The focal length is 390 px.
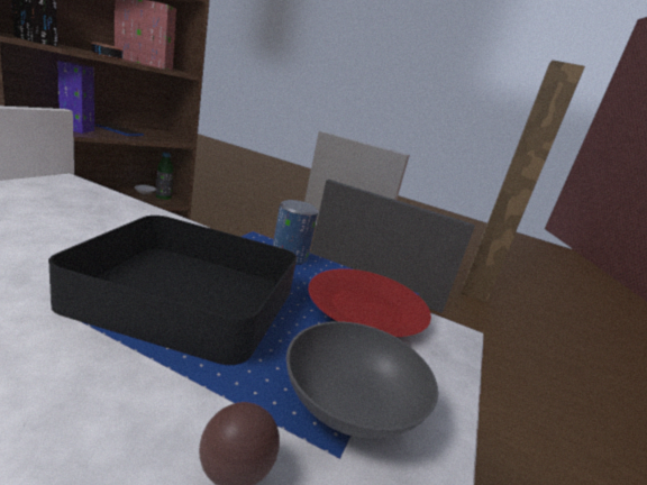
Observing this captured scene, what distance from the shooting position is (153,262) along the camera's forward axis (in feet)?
2.127

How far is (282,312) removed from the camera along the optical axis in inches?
23.36

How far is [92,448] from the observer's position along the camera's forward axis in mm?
340

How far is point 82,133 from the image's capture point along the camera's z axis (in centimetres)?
130.8

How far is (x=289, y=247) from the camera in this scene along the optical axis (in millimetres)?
734

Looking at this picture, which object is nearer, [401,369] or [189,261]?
[401,369]

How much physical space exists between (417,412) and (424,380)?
0.045 meters

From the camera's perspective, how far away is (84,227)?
72.0 cm

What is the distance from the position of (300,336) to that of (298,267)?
289 millimetres

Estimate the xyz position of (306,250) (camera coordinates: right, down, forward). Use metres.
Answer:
(-0.033, 0.017, 0.751)

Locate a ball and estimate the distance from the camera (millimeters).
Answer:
(239,446), 303 millimeters

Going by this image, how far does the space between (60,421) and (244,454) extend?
0.605 feet

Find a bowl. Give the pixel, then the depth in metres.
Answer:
[361,380], 0.482 metres

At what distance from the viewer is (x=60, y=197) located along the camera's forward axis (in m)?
0.824

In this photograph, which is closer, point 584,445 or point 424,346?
point 424,346

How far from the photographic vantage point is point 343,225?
2.392 metres

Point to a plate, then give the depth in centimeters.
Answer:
(370,301), 67.4 centimeters

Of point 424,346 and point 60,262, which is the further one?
point 424,346

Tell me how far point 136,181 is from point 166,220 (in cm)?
115.2

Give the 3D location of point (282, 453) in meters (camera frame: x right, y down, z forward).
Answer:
(-0.039, 0.201, 0.371)

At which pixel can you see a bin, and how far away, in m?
(178, 276), 0.622 m
